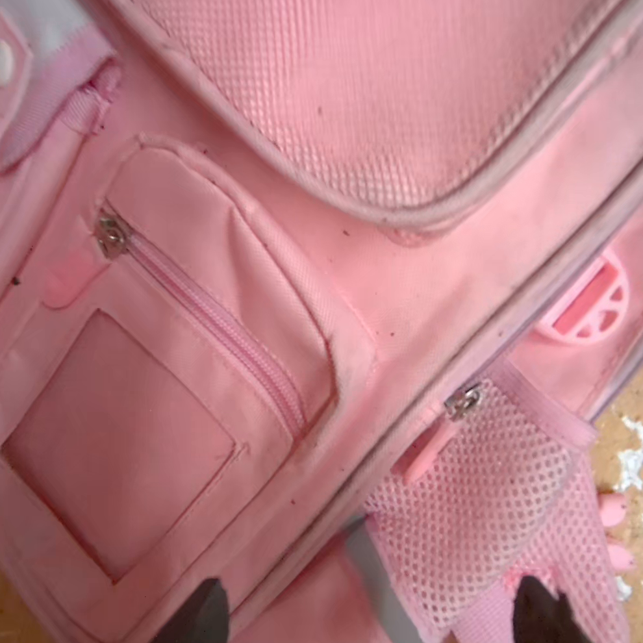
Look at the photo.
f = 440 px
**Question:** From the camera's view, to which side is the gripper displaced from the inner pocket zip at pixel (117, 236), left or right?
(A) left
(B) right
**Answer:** B

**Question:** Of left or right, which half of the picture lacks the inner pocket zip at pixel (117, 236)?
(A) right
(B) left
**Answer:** A

